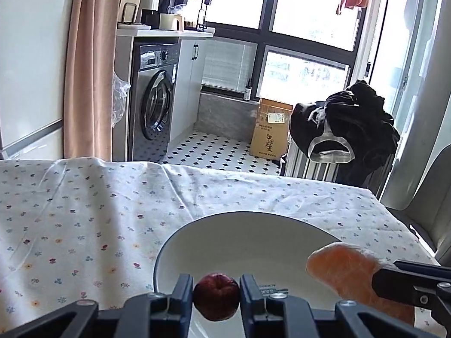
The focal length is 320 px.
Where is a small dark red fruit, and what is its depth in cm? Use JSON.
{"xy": [217, 292], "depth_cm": 13.3}
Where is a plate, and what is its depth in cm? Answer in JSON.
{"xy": [269, 248], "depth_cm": 33.3}
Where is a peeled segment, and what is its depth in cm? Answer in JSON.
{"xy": [346, 269], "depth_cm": 19.2}
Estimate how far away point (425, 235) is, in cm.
104.7
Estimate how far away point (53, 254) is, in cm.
29.2
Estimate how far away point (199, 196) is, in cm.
43.7
